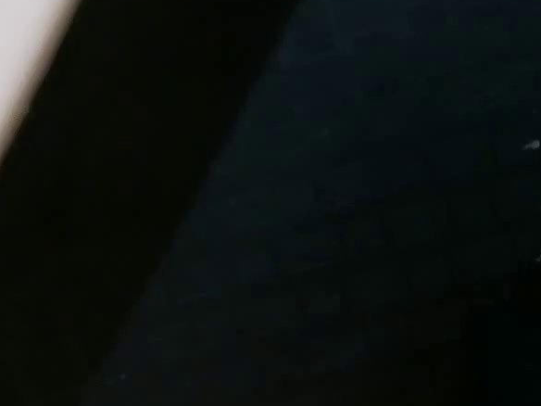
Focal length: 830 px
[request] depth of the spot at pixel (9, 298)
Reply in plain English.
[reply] The distance from the camera to the spot at pixel (9, 298) is 6.1 in.
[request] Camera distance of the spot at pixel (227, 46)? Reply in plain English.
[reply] The z-distance from the camera to the spot at pixel (227, 46) is 5.8 in.
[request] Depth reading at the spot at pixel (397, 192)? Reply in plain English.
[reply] The spot at pixel (397, 192) is at a depth of 6.0 in.
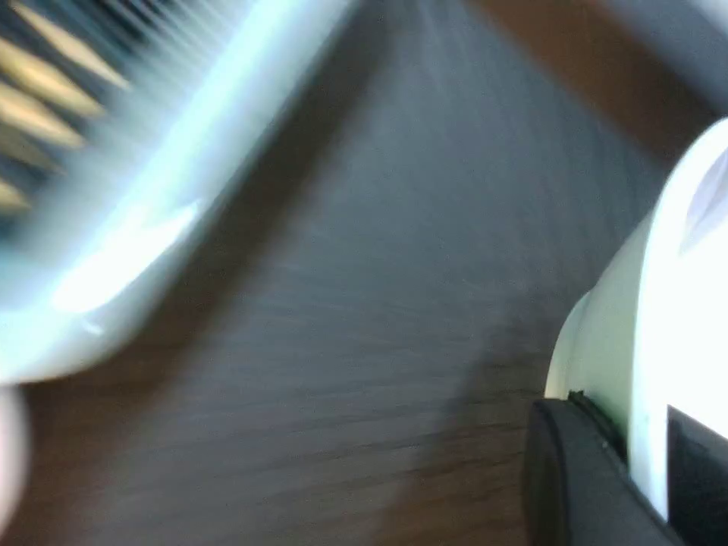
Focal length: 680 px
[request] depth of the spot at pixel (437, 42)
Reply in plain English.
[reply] The distance from the camera to the spot at pixel (437, 42) is 10.7 in.
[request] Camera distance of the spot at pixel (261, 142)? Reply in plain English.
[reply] The z-distance from the camera to the spot at pixel (261, 142) is 9.8 in.
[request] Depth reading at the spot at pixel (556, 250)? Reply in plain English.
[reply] The spot at pixel (556, 250) is at a depth of 10.7 in.
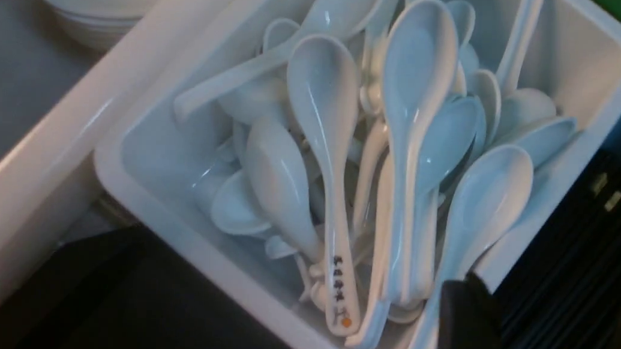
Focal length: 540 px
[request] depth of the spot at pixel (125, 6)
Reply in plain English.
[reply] The distance from the camera to the spot at pixel (125, 6) is 13.7 in.
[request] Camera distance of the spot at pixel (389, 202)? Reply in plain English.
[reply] The z-distance from the camera to the spot at pixel (389, 202) is 11.7 in.
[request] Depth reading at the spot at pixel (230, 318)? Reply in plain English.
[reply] The spot at pixel (230, 318) is at a depth of 14.5 in.
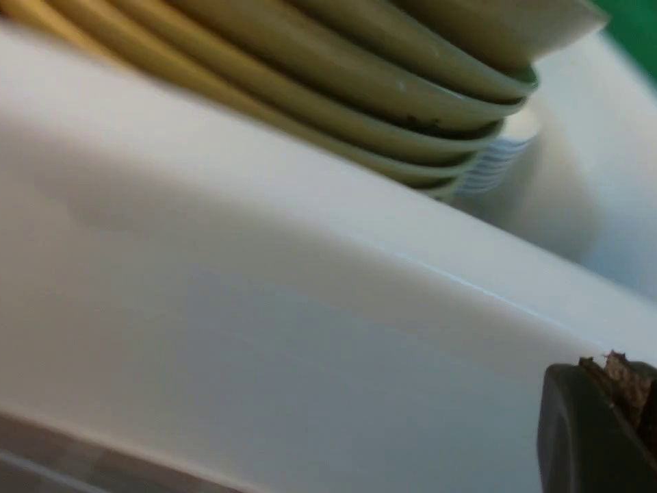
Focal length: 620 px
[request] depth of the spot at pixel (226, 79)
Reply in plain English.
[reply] The distance from the camera to the spot at pixel (226, 79) is 6.7 in.
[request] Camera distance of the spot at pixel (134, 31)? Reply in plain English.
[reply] The z-distance from the camera to the spot at pixel (134, 31) is 6.5 in.
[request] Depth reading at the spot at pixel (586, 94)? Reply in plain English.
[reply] The spot at pixel (586, 94) is at a depth of 17.7 in.
